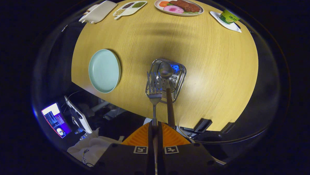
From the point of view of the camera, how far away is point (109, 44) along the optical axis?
288 millimetres

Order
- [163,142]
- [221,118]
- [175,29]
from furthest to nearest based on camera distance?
[221,118]
[175,29]
[163,142]

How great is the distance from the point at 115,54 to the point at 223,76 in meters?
0.424

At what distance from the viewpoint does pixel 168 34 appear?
9.22 inches

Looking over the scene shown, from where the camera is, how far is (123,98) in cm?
34.5

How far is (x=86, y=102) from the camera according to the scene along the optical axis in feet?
3.388

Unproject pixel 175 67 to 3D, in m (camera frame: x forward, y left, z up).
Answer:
(0.253, -0.065, 0.071)

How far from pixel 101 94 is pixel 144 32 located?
1.283 ft

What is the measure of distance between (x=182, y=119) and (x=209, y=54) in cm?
29.7

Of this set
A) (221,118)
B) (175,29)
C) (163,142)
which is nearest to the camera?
(163,142)

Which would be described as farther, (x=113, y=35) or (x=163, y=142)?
(x=113, y=35)

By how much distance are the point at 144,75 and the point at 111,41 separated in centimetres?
24.0

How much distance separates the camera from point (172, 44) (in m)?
0.243

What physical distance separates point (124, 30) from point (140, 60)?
18.0 centimetres

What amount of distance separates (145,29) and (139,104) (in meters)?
0.339

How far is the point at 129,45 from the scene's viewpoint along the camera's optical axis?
0.274m

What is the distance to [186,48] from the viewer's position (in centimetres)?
23.6

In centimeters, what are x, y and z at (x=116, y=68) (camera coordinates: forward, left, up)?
(30.6, 15.0, 8.9)

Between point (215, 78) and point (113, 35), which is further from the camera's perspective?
point (113, 35)

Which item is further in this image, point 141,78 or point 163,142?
point 141,78

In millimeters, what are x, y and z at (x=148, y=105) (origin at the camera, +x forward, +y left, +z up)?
(326, 28, -79)

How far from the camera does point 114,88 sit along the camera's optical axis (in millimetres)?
343

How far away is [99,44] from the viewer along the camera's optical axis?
301 millimetres
